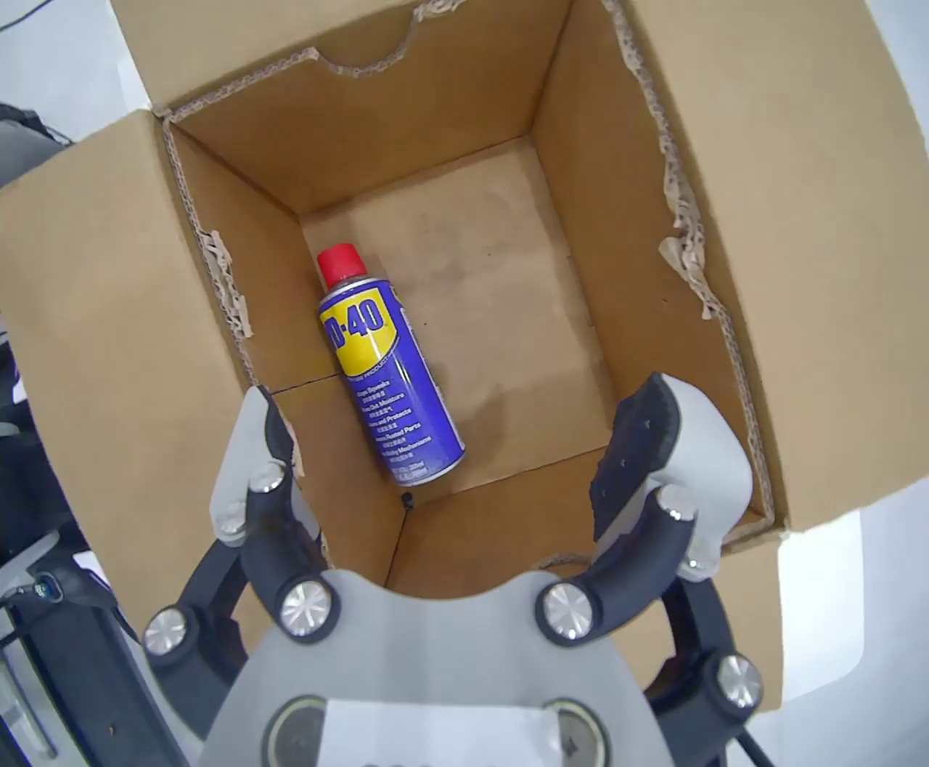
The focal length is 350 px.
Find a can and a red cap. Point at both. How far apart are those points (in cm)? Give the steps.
Can: at (363, 315), depth ≈ 25.2 cm
Red cap: at (340, 262), depth ≈ 26.4 cm
Gap across the image ≈ 4.8 cm
Depth gap = 26.4 - 25.2 = 1.2 cm
Straight-line distance = √(gap across the image² + depth gap²) = √(4.8² + 1.2²) = 4.9 cm
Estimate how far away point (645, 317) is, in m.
0.22
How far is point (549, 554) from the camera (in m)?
0.21
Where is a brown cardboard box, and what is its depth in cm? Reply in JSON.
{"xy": [498, 166], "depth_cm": 30.0}
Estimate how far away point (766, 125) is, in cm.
14.5
